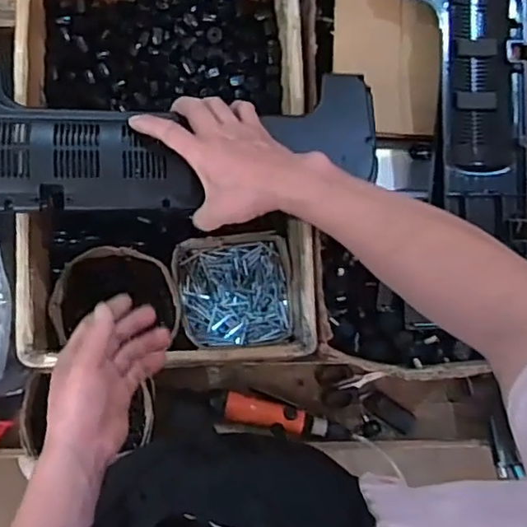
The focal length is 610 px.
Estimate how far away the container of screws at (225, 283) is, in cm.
83.7
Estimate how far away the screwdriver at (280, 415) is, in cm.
89.0
